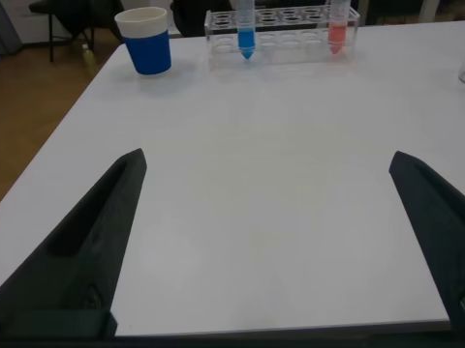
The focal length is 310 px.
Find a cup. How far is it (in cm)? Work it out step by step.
Pixel: (142, 22)
Edges: (125, 42), (168, 39)
Size in the image = sqrt((168 - 125)**2 + (42 - 39)**2) = 43 px
Real size ~ 6.5 cm
Depth = focal length * real size / size in the image = 310 * 6.5 / 43 = 46.9 cm
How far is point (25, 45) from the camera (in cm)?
275.6
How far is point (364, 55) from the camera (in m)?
0.532
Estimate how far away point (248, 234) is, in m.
0.272
